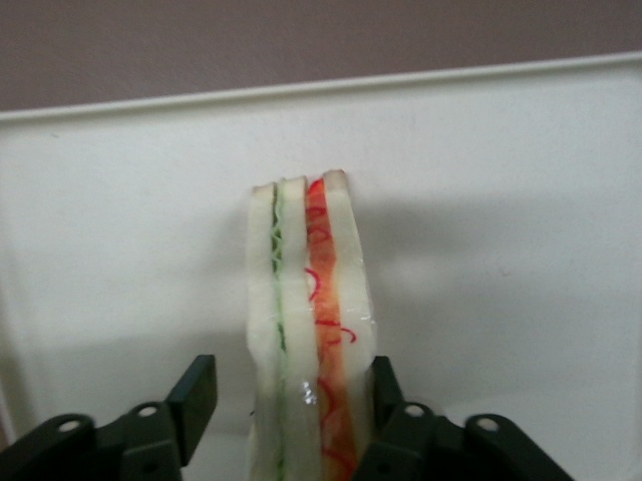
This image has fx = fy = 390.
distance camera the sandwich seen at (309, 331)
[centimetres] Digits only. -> 14.0
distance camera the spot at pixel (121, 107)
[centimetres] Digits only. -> 19.0
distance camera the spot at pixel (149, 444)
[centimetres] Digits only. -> 9.3
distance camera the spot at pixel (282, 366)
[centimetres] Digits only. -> 13.5
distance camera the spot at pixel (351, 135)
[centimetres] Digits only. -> 19.8
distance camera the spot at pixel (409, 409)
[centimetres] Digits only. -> 11.2
